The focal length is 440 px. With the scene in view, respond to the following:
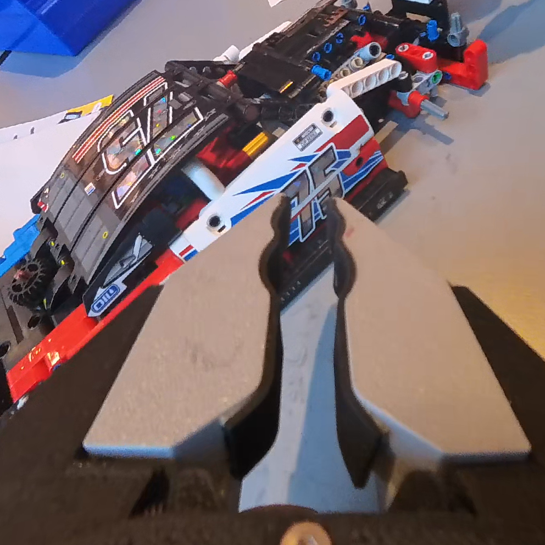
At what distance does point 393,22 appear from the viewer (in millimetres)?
211

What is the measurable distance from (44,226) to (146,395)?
16.5 centimetres

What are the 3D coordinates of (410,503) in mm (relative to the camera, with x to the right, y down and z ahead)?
(18, 29, 58)

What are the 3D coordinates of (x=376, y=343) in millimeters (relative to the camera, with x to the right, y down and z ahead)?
(20, 12, 81)

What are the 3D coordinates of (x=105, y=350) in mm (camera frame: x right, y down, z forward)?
(-29, 13, 84)

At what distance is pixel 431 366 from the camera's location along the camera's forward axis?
0.076 m

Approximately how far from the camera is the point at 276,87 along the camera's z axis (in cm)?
19.8

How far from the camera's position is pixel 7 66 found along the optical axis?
528mm

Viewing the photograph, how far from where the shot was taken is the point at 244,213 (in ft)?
0.590

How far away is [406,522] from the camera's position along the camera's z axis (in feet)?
0.175

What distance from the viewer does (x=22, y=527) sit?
0.061m

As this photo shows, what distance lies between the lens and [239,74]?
0.217 m

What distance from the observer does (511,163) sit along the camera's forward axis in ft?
0.602
